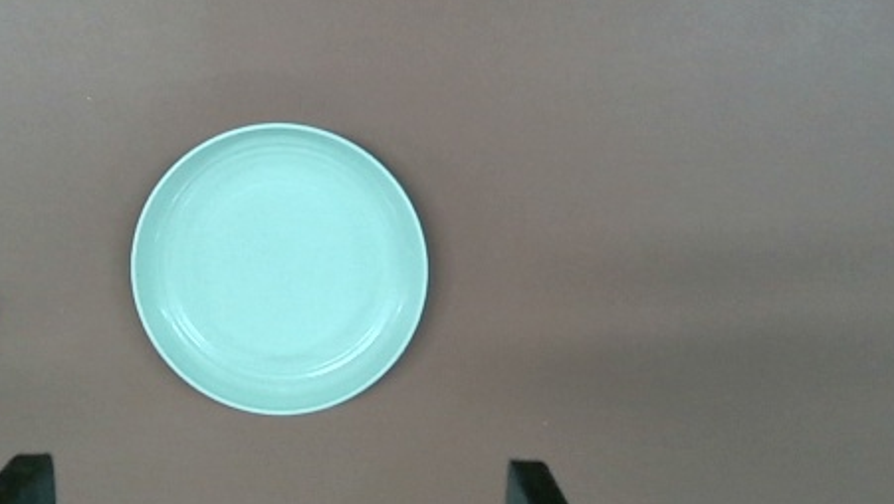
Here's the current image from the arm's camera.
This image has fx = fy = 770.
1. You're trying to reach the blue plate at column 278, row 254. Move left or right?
left
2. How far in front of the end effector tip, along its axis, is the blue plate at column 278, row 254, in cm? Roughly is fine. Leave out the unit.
37
